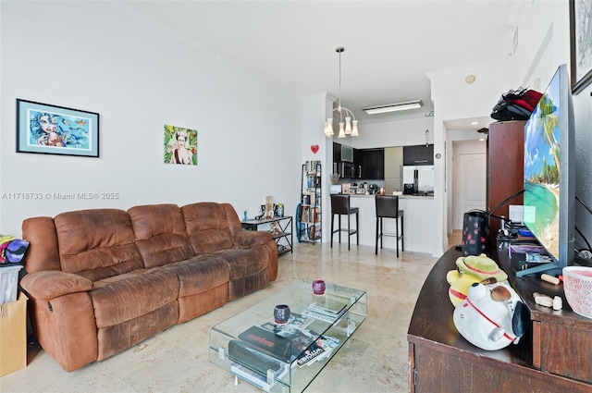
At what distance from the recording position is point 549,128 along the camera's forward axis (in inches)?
39.4

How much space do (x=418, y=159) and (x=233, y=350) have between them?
640 centimetres

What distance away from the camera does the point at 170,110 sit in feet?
11.1

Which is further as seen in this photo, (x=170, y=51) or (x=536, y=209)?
(x=170, y=51)

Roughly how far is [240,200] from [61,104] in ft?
7.79

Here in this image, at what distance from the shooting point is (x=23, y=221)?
222 cm

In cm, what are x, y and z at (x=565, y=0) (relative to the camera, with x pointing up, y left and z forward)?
(105, -144, 152)

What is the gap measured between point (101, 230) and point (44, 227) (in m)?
0.38

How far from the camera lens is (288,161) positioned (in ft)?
17.8

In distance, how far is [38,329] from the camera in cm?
197

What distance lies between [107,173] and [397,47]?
3705 mm

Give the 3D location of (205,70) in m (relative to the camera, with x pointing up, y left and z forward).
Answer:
(1.68, 1.21, 3.80)

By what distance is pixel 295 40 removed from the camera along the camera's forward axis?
11.6 ft

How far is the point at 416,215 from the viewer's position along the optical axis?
5.02 metres

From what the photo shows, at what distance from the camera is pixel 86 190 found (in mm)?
2662

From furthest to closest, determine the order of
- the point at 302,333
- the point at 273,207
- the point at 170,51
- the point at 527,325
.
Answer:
the point at 273,207
the point at 170,51
the point at 302,333
the point at 527,325

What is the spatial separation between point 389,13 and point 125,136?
304cm

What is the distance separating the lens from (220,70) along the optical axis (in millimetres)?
4016

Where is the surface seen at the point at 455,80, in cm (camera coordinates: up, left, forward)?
(180, -248, 443)

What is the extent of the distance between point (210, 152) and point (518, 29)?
3833mm

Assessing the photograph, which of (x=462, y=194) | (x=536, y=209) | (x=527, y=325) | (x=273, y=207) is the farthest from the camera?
(x=462, y=194)

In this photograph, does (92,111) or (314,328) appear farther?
(92,111)

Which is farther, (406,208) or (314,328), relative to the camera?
(406,208)
